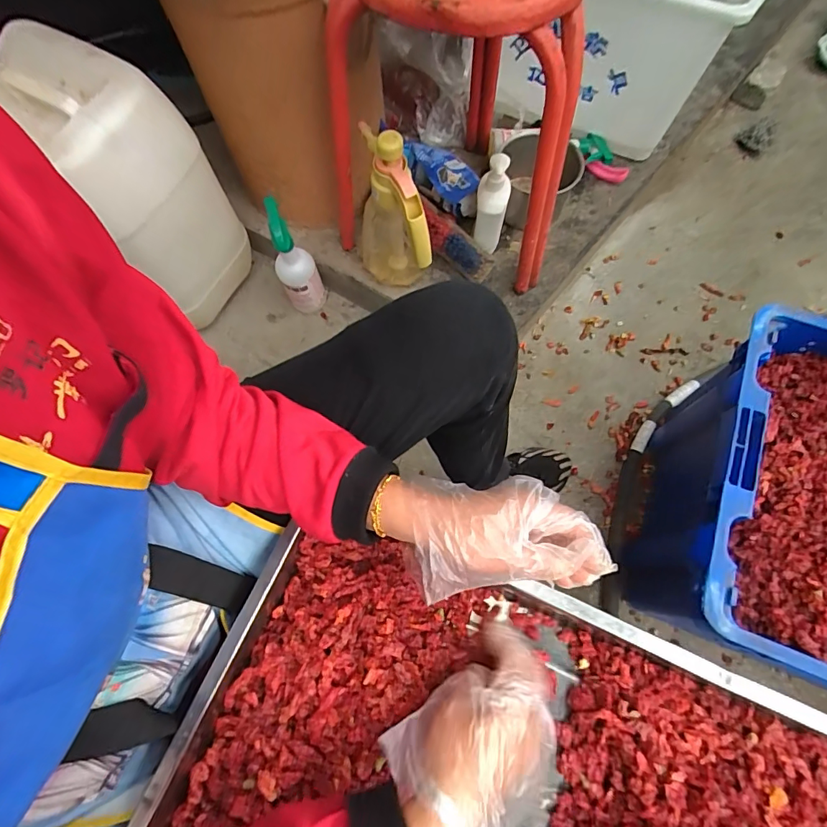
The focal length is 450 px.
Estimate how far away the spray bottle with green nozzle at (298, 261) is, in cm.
82.4
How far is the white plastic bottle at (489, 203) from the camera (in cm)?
79.1
